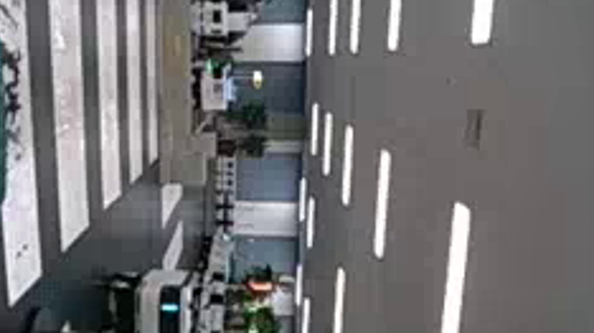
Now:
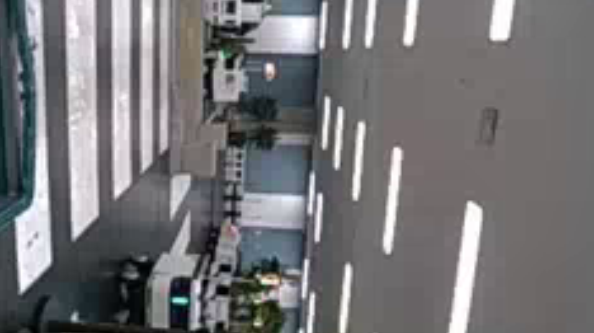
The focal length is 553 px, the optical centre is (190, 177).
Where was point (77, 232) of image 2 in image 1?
[67, 243]
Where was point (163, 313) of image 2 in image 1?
[153, 323]
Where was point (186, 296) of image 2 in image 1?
[176, 303]
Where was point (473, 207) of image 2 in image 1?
[460, 208]
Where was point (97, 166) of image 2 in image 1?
[86, 176]
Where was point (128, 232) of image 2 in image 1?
[119, 242]
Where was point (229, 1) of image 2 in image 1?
[215, 10]
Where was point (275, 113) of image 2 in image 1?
[264, 120]
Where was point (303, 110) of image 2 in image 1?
[292, 117]
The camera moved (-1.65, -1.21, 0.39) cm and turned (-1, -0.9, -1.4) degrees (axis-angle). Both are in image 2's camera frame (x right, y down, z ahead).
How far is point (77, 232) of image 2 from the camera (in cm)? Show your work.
In image 1: (67, 243)
Lens distortion: small
Without the rotation = (67, 243) rotated by (1, 0.9, 1.4) degrees = (75, 230)
Shift in x = 75 - 77 = -2 px, too small to triangulate
Estimated depth ≈ 336.1 cm
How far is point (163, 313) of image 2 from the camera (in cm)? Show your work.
In image 1: (153, 323)
Lens distortion: small
Without the rotation = (153, 323) rotated by (1, 0.9, 1.4) degrees = (158, 312)
Shift in x = 158 - 163 = -5 px, too small to triangulate
Estimated depth ≈ 416.4 cm
